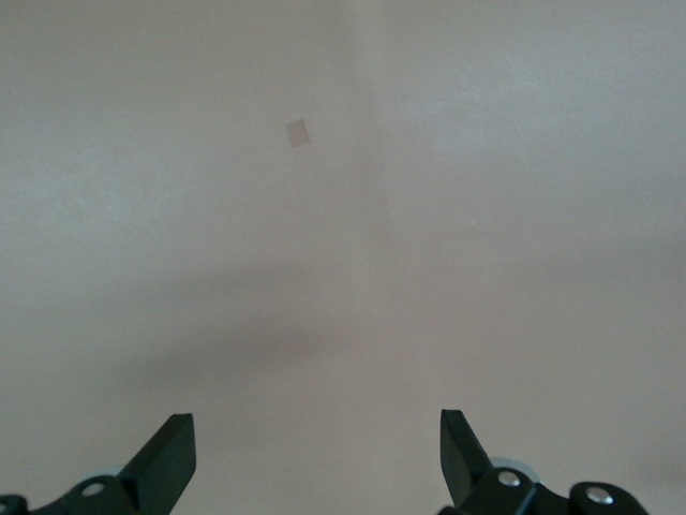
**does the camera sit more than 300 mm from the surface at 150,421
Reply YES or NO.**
YES.

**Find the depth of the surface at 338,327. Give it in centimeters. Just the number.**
55.0

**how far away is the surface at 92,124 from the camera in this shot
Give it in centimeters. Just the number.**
50.6

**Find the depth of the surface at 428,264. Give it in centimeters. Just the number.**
53.1

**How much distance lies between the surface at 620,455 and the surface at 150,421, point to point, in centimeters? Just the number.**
66.1

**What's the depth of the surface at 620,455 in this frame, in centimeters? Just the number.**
57.6

